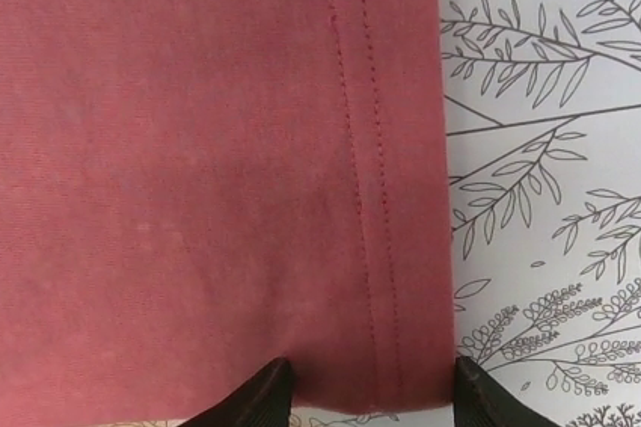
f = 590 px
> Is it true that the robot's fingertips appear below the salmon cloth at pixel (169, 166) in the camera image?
Yes.
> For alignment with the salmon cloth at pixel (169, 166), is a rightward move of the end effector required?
no
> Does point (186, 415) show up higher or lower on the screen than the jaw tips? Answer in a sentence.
Point (186, 415) is lower in the camera image.
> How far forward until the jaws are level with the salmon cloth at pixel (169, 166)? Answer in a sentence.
Only counting the approach direction, the salmon cloth at pixel (169, 166) is forward of the fingertip plane by 23 mm.
